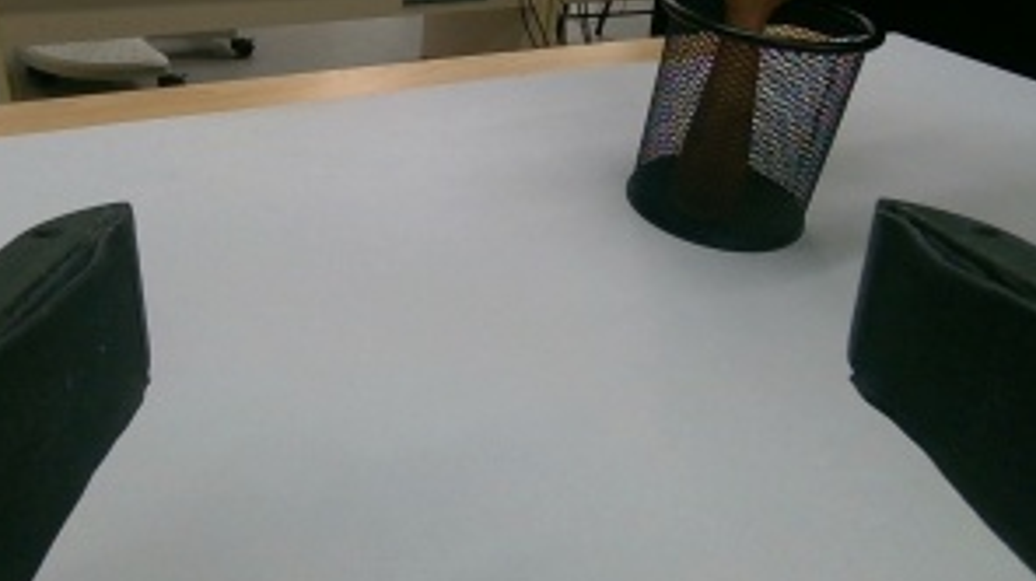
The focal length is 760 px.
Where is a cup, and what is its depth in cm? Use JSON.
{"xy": [750, 96], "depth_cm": 30.6}
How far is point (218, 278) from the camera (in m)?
0.294
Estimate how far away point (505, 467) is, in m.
0.222
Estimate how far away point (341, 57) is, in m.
2.305
